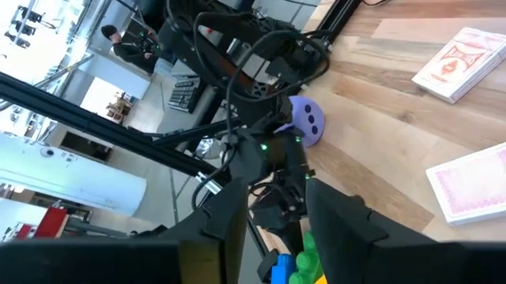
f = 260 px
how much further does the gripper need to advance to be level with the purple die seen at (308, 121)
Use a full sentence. Looking down the gripper's axis, the fingertips are behind the purple die seen at (308, 121) by 374 mm.
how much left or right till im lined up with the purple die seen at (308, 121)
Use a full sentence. The left/right displacement of the purple die seen at (308, 121) relative to the tool tip is 94 mm right.
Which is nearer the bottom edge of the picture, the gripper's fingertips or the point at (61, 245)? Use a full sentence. The point at (61, 245) is closer to the bottom edge than the gripper's fingertips.
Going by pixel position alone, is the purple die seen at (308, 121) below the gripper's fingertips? No.
